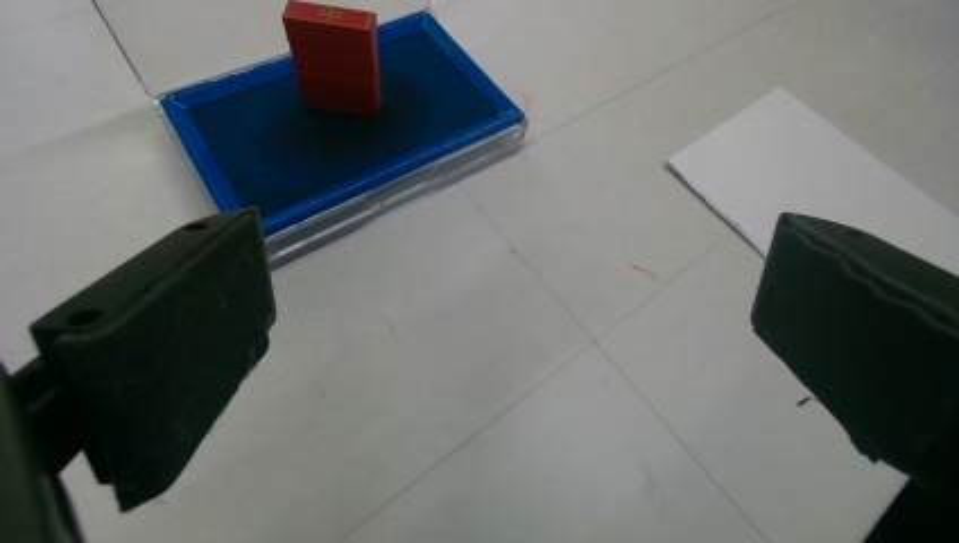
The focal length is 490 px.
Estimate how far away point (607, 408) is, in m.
0.18
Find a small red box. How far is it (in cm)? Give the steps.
Position in the image: (331, 32)
Edges: (295, 61), (376, 55)
Apparent size = sqrt((376 - 295)^2 + (61 - 55)^2) = 81 px
Real size ≈ 3.2 cm
Distance = focal length * real size / apparent size = 490 * 3.2 / 81 = 19.4 cm
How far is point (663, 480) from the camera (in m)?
0.17
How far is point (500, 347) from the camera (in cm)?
18.4
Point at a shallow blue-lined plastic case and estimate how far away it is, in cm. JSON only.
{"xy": [324, 168], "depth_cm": 19.7}
